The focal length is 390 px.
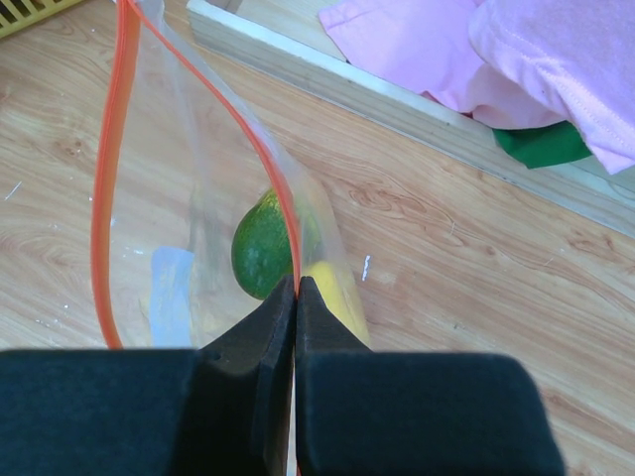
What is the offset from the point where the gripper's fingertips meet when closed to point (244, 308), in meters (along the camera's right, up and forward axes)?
(-0.060, -0.050, 0.217)

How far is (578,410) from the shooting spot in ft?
1.258

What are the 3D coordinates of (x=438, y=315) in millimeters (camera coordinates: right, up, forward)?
(124, -81, 386)

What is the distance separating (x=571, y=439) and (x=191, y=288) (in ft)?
1.313

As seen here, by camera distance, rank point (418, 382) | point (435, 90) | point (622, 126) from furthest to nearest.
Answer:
1. point (435, 90)
2. point (622, 126)
3. point (418, 382)

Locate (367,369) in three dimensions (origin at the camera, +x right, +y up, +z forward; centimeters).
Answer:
(0.4, -1.1, 3.2)

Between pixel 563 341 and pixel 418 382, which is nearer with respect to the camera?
pixel 418 382

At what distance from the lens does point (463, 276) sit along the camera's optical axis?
1.300 ft

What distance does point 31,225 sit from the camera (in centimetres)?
35.9

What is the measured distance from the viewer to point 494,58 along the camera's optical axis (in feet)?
0.700

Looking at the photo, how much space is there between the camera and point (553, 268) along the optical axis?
409 mm

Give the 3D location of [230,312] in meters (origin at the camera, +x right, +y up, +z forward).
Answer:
(-0.079, -0.073, 0.364)

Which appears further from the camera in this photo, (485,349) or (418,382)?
(485,349)

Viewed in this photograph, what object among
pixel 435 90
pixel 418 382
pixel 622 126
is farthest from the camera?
pixel 435 90

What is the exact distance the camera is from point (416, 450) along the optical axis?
1.12 inches

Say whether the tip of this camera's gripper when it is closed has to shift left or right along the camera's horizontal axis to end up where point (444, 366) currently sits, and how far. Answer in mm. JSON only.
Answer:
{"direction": "right", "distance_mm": 18}

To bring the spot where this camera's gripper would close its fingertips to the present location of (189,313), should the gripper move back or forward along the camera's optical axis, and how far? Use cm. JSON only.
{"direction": "forward", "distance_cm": 21.0}

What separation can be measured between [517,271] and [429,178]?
5.31 inches

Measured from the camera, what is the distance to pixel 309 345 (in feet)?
0.265

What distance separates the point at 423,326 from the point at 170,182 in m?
0.288

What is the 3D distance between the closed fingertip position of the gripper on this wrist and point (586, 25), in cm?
17.6

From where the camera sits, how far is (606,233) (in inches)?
16.66

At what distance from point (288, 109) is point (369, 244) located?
0.166 metres

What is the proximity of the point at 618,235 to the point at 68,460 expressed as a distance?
0.533 m

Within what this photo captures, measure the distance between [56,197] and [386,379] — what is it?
42.2cm

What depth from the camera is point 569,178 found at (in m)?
0.375
